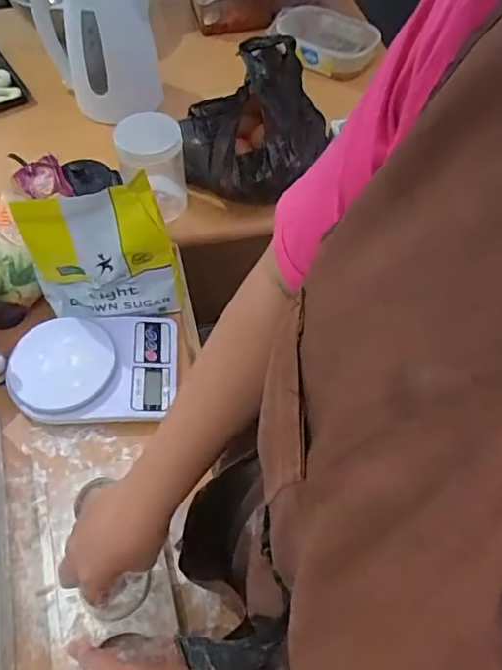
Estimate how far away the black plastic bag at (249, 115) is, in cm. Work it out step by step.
Edges: (254, 36), (254, 204)
True span: about 24.2 cm
Span in the image = 204 - 36 = 168 px
Focal length: about 550 px
Distance = focal length * true span / span in the image = 550 * 24.2 / 168 = 79.2 cm
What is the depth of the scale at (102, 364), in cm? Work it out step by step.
Edges: (5, 372), (177, 369)
True span: about 20.5 cm
Span in the image = sqrt((177 - 5)^2 + (372 - 369)^2) = 172 px
Distance = focal length * true span / span in the image = 550 * 20.5 / 172 = 65.6 cm
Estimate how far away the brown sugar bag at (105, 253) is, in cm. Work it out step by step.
Edges: (34, 270), (170, 240)
True span: about 16.0 cm
Span in the image = sqrt((170 - 34)^2 + (270 - 240)^2) = 139 px
Distance = focal length * true span / span in the image = 550 * 16.0 / 139 = 63.3 cm
